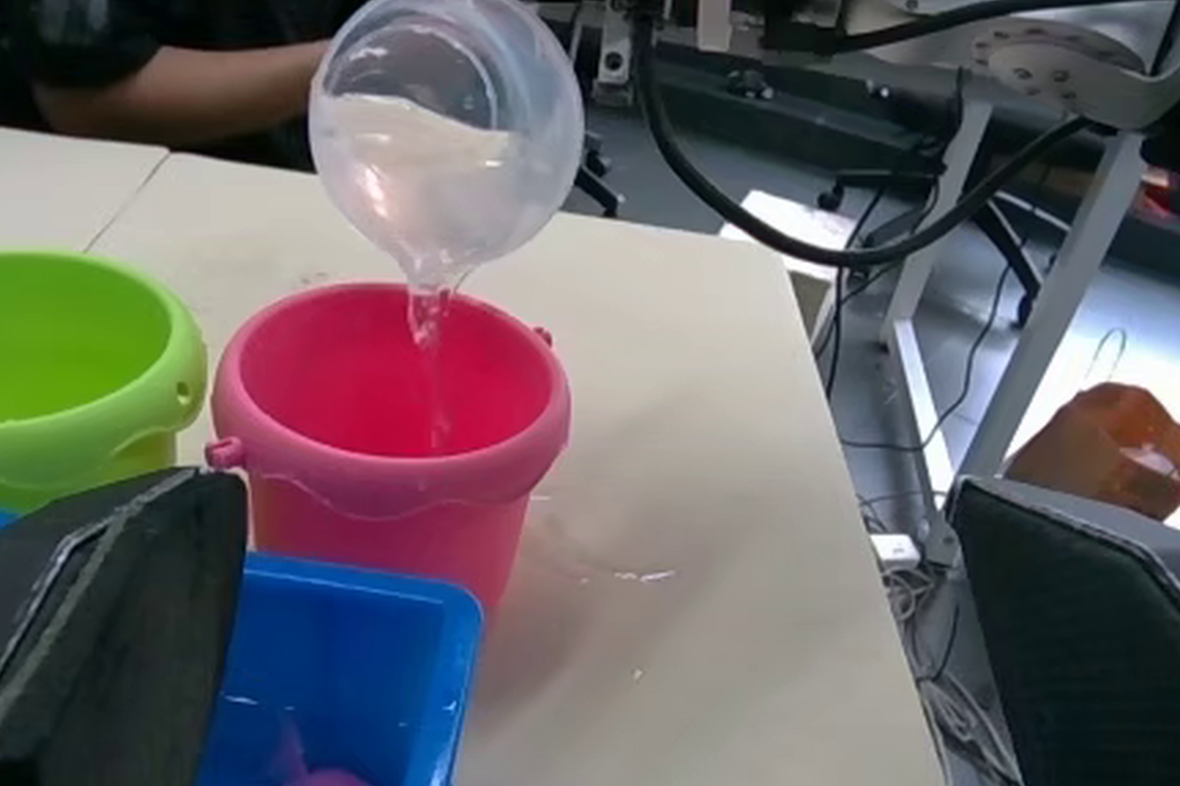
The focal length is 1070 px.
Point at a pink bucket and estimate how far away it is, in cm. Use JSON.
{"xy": [320, 405], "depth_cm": 37.3}
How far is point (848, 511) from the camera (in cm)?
47.1
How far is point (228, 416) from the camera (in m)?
0.311
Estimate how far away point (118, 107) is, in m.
0.896
